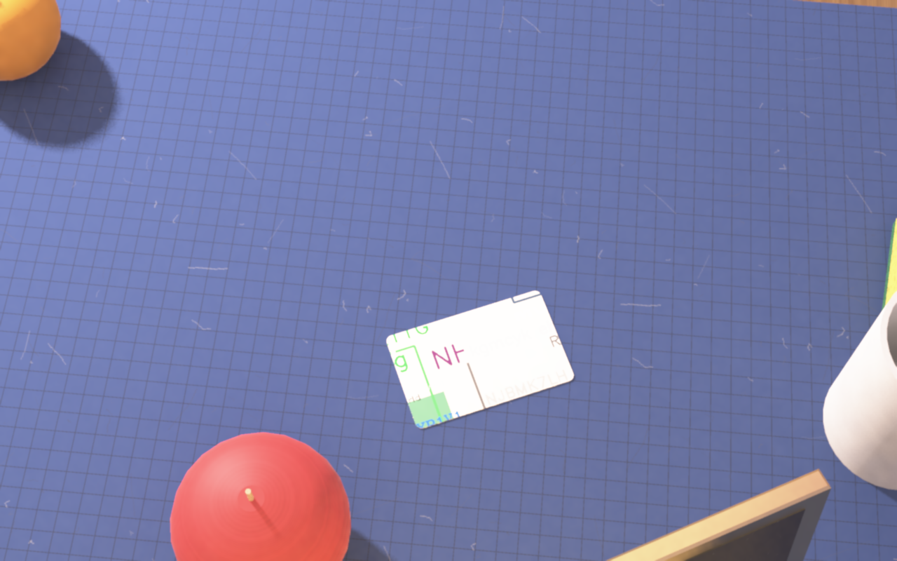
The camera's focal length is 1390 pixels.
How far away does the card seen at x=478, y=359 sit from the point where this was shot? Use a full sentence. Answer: The camera sees the card seen at x=478, y=359 at a depth of 72.6 centimetres.
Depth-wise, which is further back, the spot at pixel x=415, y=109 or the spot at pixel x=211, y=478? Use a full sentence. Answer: Comparing how far the spot at pixel x=415, y=109 and the spot at pixel x=211, y=478 are from the camera, the farther is the spot at pixel x=415, y=109.
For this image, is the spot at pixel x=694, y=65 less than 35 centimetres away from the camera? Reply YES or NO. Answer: NO
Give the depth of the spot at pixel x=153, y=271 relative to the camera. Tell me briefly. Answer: The depth of the spot at pixel x=153, y=271 is 74.9 centimetres.
